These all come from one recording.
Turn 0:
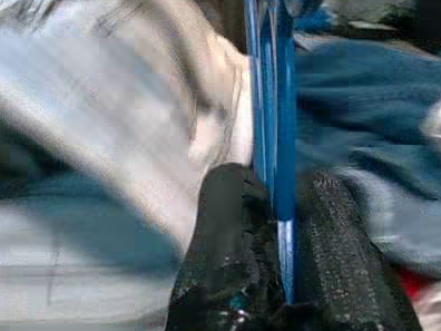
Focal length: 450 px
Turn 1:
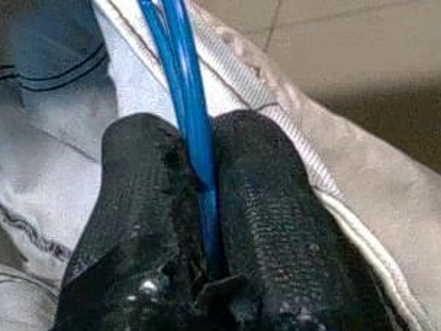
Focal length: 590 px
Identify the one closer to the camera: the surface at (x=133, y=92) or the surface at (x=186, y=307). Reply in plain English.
The surface at (x=186, y=307) is the nearer one.
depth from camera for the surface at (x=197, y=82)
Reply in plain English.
Roughly 8.8 centimeters from the viewpoint.
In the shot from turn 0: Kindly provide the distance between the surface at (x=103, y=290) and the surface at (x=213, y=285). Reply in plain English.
Straight line: 21.9 centimeters.
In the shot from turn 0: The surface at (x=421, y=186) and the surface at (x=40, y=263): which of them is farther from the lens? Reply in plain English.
The surface at (x=40, y=263) lies farther out.
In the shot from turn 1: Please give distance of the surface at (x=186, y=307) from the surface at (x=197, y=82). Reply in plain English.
Looks like 3.8 centimeters.
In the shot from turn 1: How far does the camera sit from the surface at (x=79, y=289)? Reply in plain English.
6.3 centimeters.
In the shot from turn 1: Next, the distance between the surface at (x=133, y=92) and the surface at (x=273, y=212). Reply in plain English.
That's roughly 6.2 centimeters.
